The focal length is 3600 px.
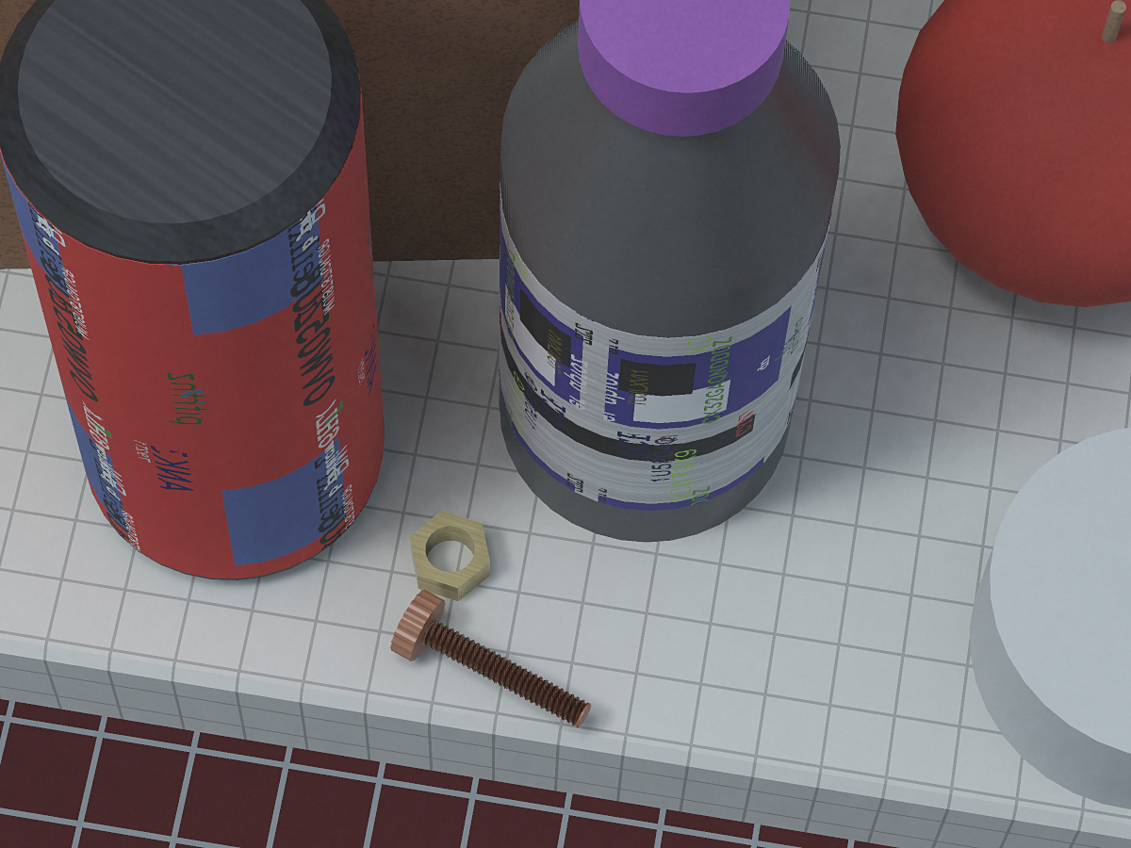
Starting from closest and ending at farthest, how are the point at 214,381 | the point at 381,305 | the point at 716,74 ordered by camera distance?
1. the point at 716,74
2. the point at 214,381
3. the point at 381,305

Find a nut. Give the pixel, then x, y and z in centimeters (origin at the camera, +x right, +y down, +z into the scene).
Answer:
(450, 531), at (-2.0, 1.9, 63.0)

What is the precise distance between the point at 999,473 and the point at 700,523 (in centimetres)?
5.5

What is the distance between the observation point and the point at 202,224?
50.8 cm

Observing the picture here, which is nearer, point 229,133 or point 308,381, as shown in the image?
point 229,133

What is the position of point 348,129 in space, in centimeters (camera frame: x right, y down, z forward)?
(-3.1, -4.2, 51.8)

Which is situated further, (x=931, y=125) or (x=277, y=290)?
(x=931, y=125)

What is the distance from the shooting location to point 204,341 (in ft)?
1.755

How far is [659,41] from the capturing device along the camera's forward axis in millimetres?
510

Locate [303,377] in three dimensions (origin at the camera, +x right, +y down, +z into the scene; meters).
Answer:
(-0.041, -0.007, 0.560)

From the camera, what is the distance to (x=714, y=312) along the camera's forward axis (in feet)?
1.802

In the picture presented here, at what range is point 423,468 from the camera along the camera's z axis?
0.639 meters

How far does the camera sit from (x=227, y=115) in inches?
20.27

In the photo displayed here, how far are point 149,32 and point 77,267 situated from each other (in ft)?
0.116

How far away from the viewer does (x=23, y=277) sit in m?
0.652

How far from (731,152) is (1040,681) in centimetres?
12.1

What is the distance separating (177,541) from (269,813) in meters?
0.989

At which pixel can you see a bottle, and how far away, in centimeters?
(660, 260), 53.8 centimeters

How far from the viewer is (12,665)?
0.631m
